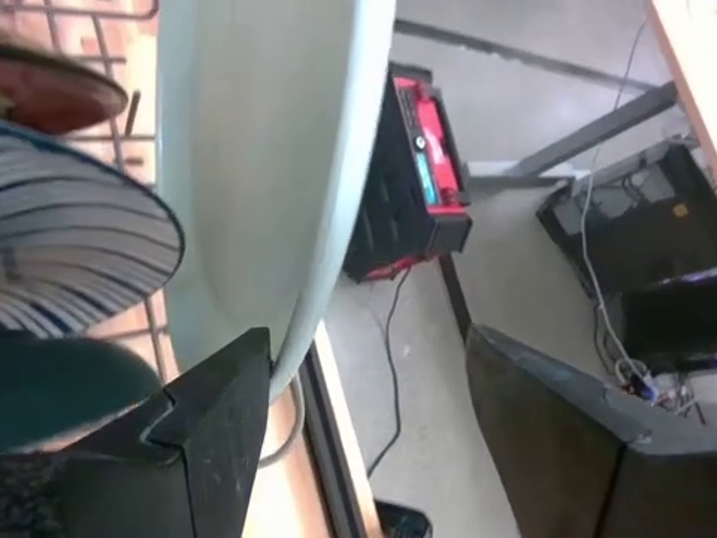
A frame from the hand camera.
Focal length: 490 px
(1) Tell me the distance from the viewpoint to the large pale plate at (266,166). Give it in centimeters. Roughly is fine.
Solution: Roughly 14 centimeters.
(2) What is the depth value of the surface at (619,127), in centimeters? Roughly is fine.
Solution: I'd say 175 centimeters.
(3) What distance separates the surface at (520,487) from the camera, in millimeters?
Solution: That's 85 millimeters.
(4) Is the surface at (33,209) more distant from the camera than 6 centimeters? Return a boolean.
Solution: true
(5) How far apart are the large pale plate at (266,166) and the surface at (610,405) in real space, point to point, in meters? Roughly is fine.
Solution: About 0.10 meters.
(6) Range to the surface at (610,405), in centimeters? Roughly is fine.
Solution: Roughly 7 centimeters.
